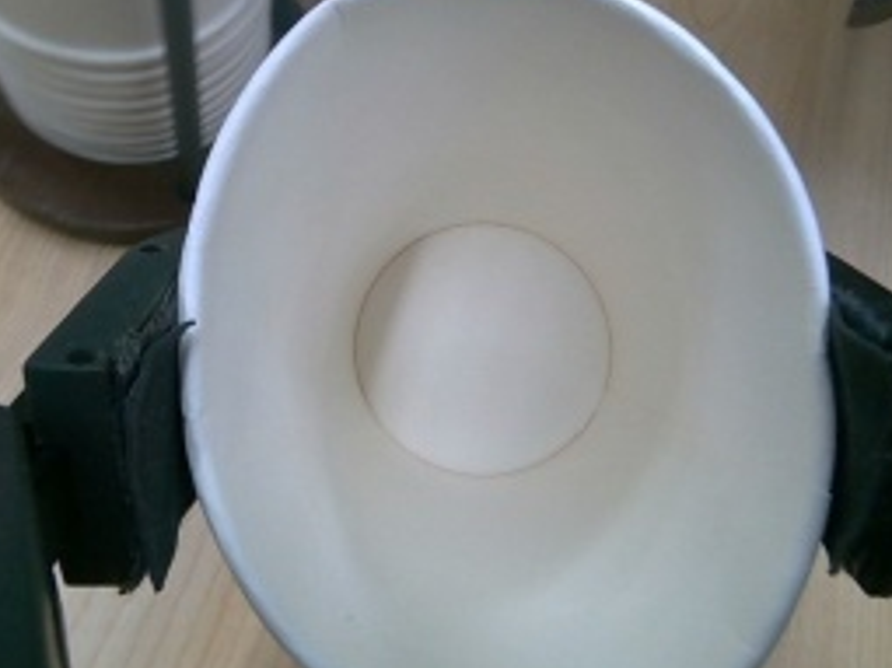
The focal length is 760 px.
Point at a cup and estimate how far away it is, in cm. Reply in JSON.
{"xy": [491, 334], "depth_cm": 12.5}
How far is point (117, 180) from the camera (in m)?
0.206
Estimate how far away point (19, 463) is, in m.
0.062
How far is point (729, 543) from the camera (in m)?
0.079
